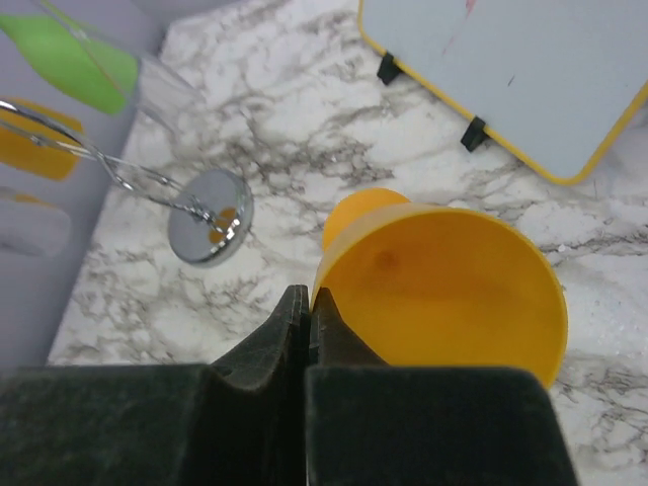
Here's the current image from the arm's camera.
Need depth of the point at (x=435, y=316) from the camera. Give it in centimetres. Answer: I'd say 18.0 cm.
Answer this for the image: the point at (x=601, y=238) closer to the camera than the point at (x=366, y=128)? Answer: yes
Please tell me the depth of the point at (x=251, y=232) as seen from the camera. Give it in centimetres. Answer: Somewhere near 53.9 cm.
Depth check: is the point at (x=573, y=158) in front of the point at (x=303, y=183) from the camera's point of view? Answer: yes
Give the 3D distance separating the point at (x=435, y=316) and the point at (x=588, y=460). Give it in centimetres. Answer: ~24.8 cm
